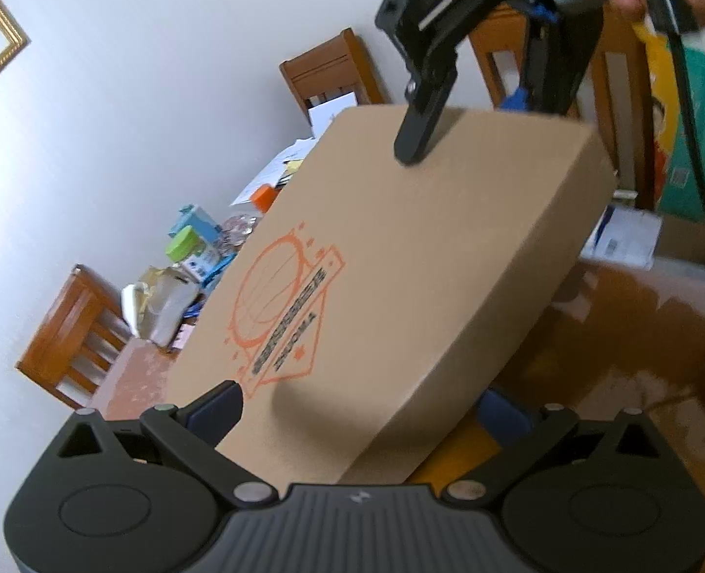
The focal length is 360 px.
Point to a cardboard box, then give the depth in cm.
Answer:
(388, 273), 14.3 cm

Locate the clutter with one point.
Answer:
(193,267)

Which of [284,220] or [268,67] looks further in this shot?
[268,67]

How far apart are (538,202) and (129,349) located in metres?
0.618

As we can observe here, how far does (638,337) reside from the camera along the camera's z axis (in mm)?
142

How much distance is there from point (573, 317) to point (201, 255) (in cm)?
41.9

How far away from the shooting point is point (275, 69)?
3.671ft

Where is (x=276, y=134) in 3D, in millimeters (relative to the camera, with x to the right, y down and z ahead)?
(-270, -540, 1196)

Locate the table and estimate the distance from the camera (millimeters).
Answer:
(632,360), 138 millimeters

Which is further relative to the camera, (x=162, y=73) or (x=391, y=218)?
(x=162, y=73)

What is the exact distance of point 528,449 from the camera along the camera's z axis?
7.0cm

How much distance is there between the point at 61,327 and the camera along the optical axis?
2.690 ft

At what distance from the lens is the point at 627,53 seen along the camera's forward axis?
1.134 feet

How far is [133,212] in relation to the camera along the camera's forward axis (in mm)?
965

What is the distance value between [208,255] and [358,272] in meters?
0.353

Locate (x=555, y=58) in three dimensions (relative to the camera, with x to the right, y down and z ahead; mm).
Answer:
(107, -123, 144)

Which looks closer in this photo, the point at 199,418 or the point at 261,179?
the point at 199,418

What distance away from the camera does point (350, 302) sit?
151mm

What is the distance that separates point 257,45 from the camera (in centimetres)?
105.1

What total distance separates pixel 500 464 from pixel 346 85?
42.40 inches
